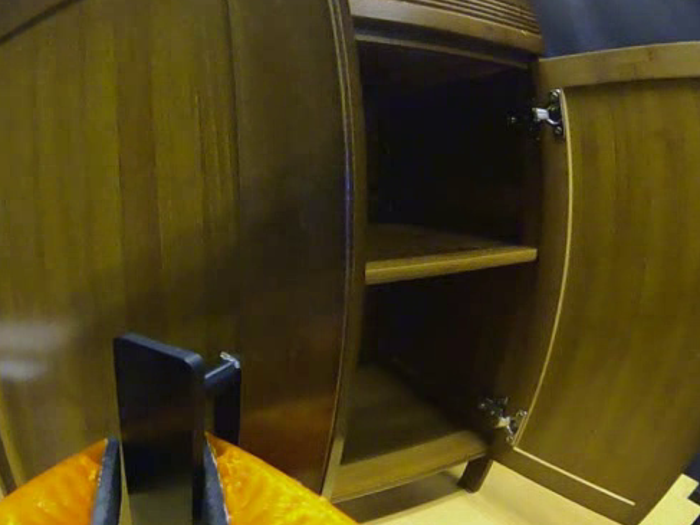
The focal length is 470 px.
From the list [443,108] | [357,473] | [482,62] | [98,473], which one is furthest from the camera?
[443,108]

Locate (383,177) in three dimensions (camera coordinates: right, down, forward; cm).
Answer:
(5.9, -15.2, 74.2)

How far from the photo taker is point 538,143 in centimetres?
44.5

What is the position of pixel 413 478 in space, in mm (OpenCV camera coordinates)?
(99, 282, 495)

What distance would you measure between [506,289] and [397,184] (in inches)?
11.07

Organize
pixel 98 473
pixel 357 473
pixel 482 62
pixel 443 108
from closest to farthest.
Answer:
pixel 98 473 → pixel 482 62 → pixel 357 473 → pixel 443 108

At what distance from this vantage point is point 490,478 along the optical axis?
22.66 inches

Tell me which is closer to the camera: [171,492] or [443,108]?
[171,492]

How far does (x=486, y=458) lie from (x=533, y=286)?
255 mm

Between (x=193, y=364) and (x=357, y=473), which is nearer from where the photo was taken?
(x=193, y=364)

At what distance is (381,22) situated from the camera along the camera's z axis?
12.83 inches

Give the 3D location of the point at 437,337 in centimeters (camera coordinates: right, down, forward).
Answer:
(13.4, 12.1, 66.4)

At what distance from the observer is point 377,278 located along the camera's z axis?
0.357 metres

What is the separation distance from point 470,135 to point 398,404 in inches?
16.81

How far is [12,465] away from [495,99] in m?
0.633

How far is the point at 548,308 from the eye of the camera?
1.514 feet

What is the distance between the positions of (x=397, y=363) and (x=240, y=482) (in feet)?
2.209

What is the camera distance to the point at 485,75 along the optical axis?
479 mm

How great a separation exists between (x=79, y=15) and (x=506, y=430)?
596 millimetres

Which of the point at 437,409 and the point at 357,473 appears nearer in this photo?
the point at 357,473

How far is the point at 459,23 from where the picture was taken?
1.188 ft

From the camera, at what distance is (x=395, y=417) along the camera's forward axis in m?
0.627

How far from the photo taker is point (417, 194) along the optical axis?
2.207 ft
